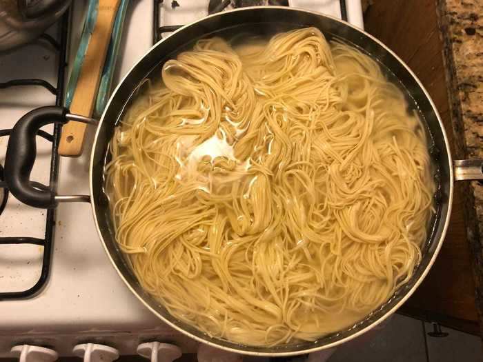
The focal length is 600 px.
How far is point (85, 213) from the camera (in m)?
0.60
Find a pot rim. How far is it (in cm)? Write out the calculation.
Pixel: (301, 350)
Edges: (97, 232), (450, 171)
Span in the image = √((450 − 97)² + (232 − 171)²) = 358 px
Actual span ≈ 31.7 cm
Distance = focal length × actual span / span in the image = 600 × 31.7 / 358 = 53.1 cm
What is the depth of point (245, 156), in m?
0.61
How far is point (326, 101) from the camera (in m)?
0.62
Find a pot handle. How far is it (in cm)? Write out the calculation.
Pixel: (28, 156)
Edges: (30, 205), (41, 107)
Span in the image = √((41 − 30)² + (205 − 107)²) = 99 px
Actual span ≈ 8.7 cm
Distance = focal length × actual span / span in the image = 600 × 8.7 / 99 = 52.7 cm
